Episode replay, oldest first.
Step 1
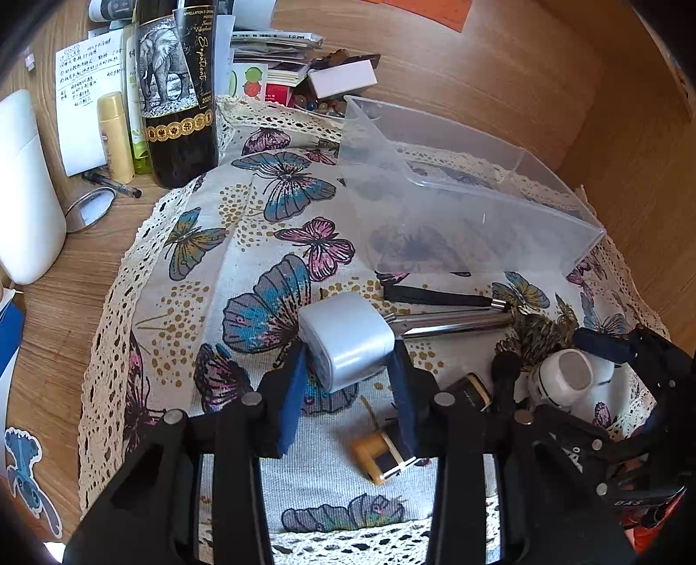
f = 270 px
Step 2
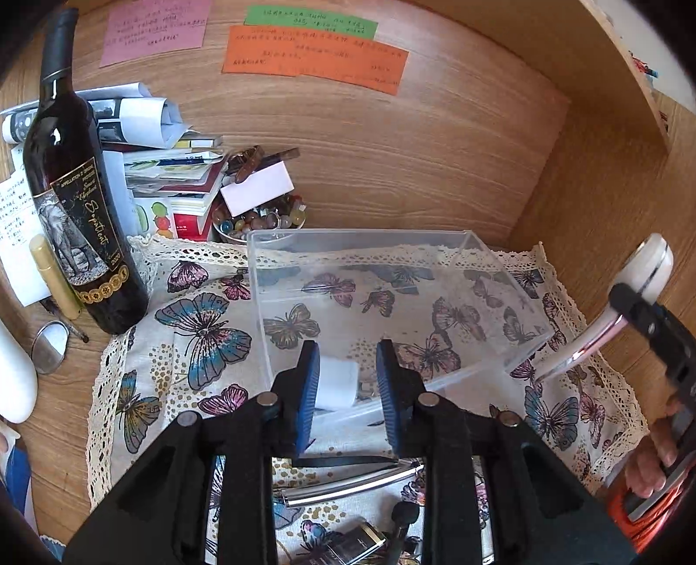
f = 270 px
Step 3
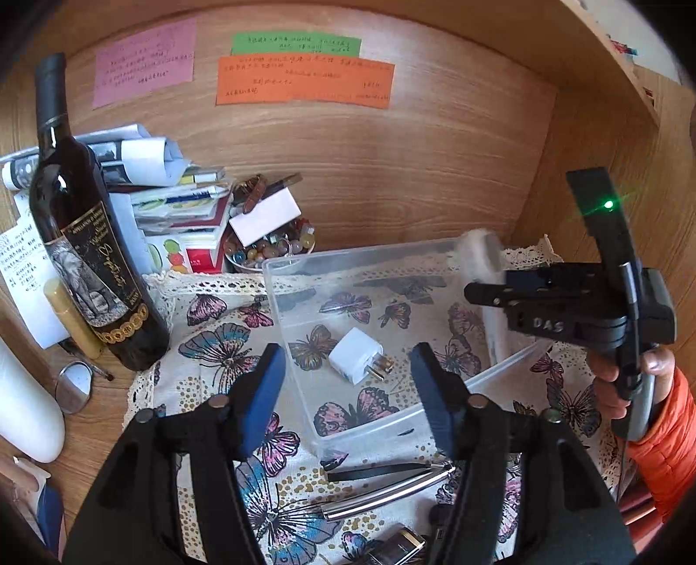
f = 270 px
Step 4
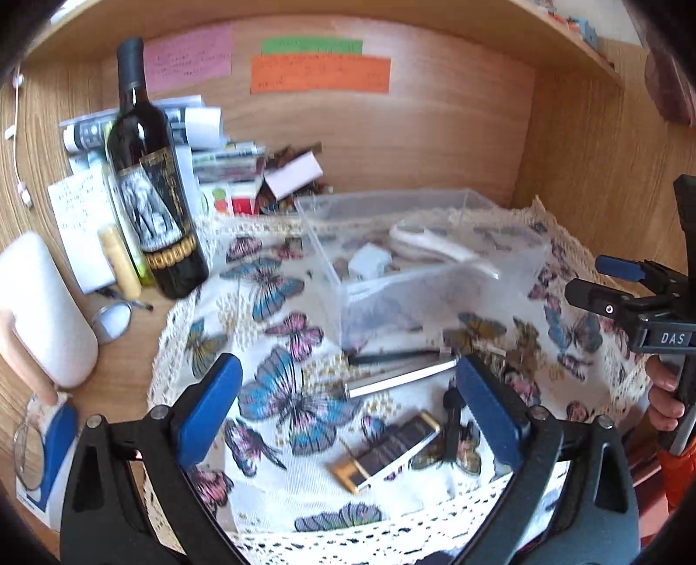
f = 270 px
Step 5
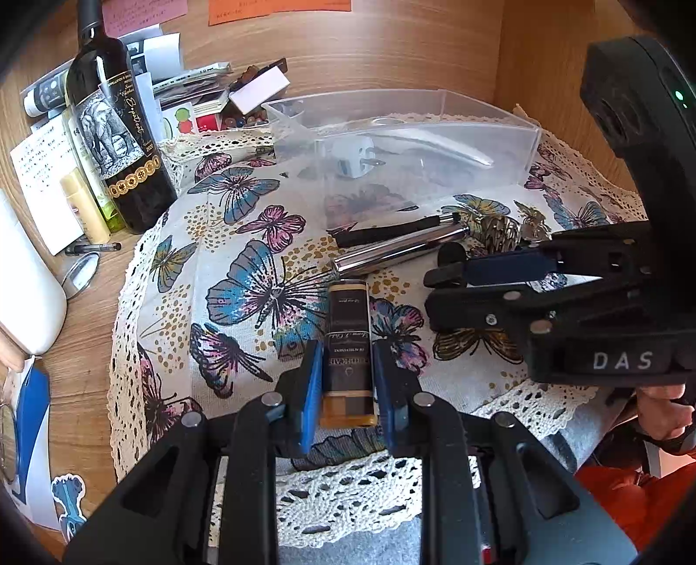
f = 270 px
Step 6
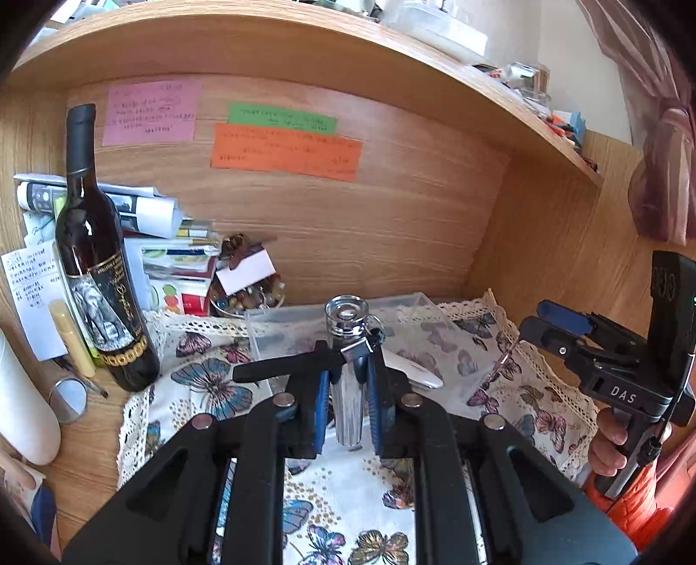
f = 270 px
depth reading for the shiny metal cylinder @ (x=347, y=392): 112 mm
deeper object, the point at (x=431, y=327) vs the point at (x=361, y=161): the point at (x=431, y=327)
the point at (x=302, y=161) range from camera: 336 mm
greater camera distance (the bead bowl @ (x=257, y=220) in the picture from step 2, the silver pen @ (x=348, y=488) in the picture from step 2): the bead bowl
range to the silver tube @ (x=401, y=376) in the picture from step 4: 195 mm
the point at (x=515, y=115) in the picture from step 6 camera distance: 160 mm
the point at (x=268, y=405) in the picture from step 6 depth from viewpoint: 74 mm
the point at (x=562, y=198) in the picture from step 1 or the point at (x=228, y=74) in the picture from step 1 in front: the point at (x=228, y=74) in the picture from step 1
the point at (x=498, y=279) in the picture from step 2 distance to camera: 262 mm
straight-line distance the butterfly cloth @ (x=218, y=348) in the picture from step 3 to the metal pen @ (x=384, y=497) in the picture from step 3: 186 mm
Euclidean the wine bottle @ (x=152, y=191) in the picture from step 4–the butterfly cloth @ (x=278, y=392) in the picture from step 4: 205 mm
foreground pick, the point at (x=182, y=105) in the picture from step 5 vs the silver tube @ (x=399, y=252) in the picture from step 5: the silver tube @ (x=399, y=252) in the picture from step 5
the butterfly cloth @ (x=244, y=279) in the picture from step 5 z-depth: 158 mm
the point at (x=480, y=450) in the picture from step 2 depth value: 62 mm
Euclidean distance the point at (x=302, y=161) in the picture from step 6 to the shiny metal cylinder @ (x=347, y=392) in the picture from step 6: 316 mm
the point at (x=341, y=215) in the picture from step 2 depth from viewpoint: 376 mm
